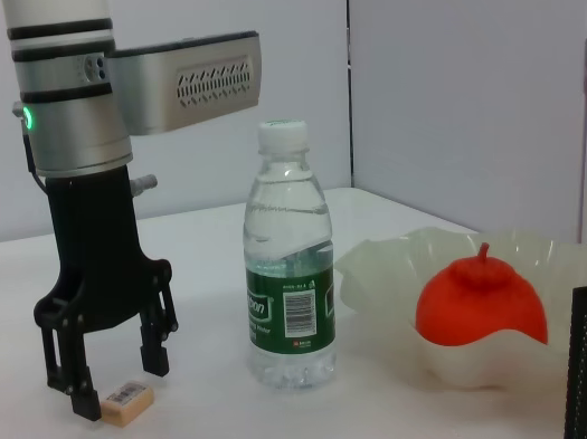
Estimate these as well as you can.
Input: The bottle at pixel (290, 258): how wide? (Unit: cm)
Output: 5.8
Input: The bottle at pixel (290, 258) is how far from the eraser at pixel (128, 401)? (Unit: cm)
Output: 13.7
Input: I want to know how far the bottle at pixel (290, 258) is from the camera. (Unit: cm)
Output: 43.1
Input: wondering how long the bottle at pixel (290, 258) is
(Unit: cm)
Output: 17.8
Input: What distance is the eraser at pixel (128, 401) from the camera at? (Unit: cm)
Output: 43.3
